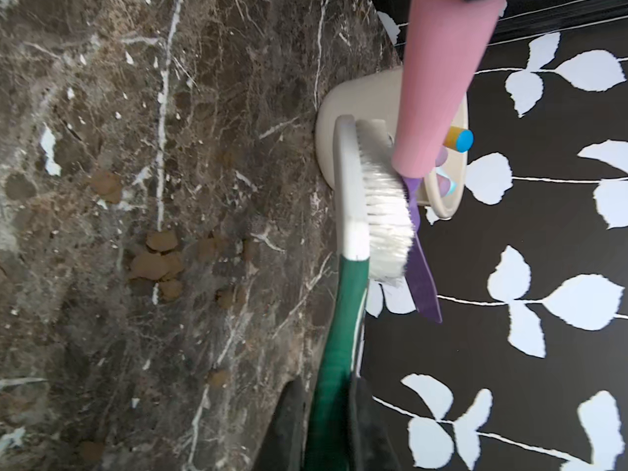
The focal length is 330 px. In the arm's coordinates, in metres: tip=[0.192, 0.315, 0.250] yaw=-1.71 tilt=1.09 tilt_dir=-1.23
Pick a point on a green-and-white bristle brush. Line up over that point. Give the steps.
Green-and-white bristle brush: at (384, 207)
Spot straight below the gripper: (10, 276)
Offset right in the picture ≈ 0.041 m
Offset up in the picture ≈ 0.048 m
Picture right, in the arm's axes = (cos(yaw), sin(yaw)) = (cos(-1.71), sin(-1.71)) = (-0.139, -0.990)
Picture up, in the arm's axes = (-sin(yaw), cos(yaw)) = (0.990, -0.139)
Move = offset right × picture right + offset up × picture up = 0.041 × (-0.139, -0.990) + 0.048 × (0.990, -0.139) = (0.042, -0.047) m
Goal = tip + move = (0.192, 0.315) + (0.042, -0.047) = (0.234, 0.268) m
Length of the move = √(0.042² + (-0.047)²) = 0.063 m
Already lined up (within 0.02 m)? 0.063 ≥ 0.02, so no
